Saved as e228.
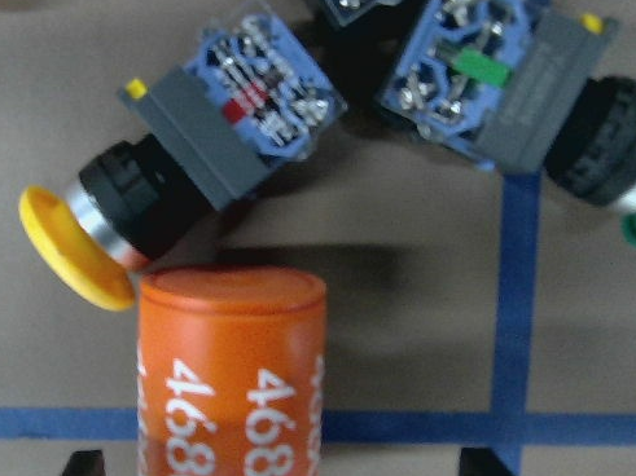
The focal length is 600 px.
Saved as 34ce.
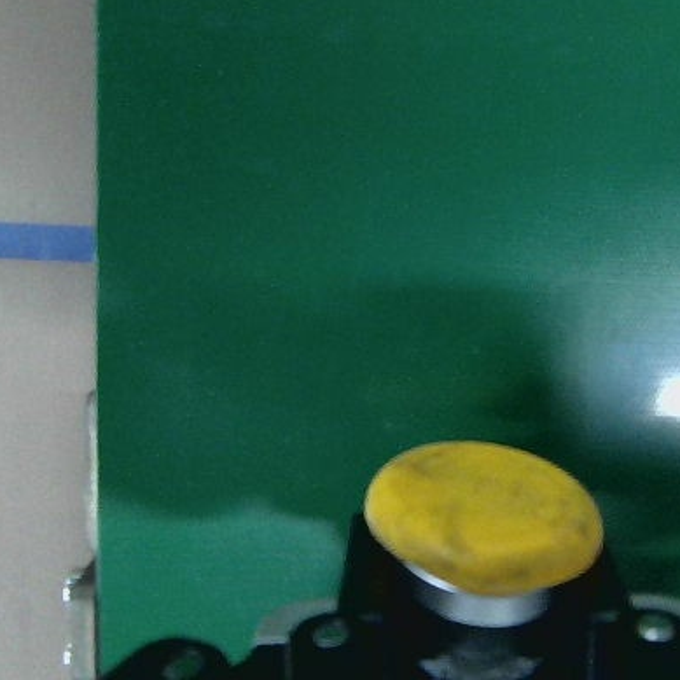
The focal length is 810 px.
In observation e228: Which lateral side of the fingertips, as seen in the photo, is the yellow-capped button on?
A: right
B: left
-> B: left
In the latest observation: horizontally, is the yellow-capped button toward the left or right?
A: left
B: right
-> B: right
